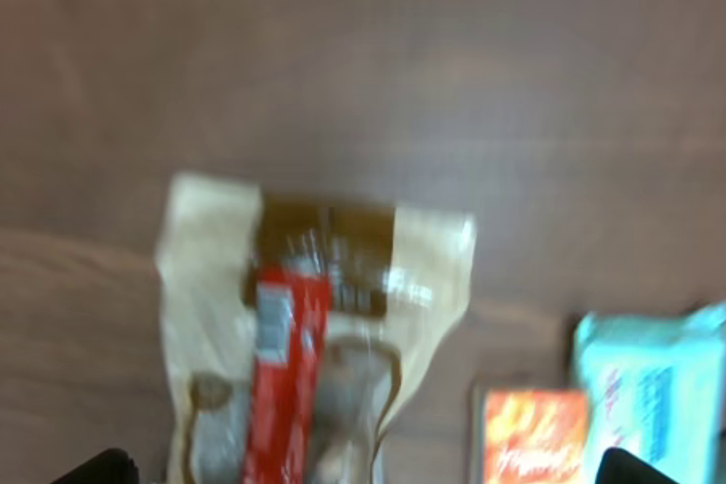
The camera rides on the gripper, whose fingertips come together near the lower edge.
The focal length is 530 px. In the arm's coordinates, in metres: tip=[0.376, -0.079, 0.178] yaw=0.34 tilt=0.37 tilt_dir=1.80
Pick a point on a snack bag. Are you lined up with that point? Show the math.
Snack bag: at (650, 361)
Spot straight below the gripper: (340, 329)
Error right in the picture ~ 0.156 m
Error up in the picture ~ -0.015 m
Picture right, in the arm's axes = (cos(yaw), sin(yaw)) = (cos(0.34), sin(0.34)) = (0.943, 0.333)
Picture up, in the arm's axes = (-sin(yaw), cos(yaw)) = (-0.333, 0.943)
Move = error right * picture right + error up * picture up = 0.156 * (0.943, 0.333) + (-0.015) * (-0.333, 0.943) = (0.152, 0.038) m
Target = tip + move = (0.376, -0.079) + (0.152, 0.038) = (0.528, -0.041) m
Length of the move = sqrt(0.152**2 + 0.038**2) = 0.157 m
Lined up (within 0.02 m)? 0.157 >= 0.02, so no
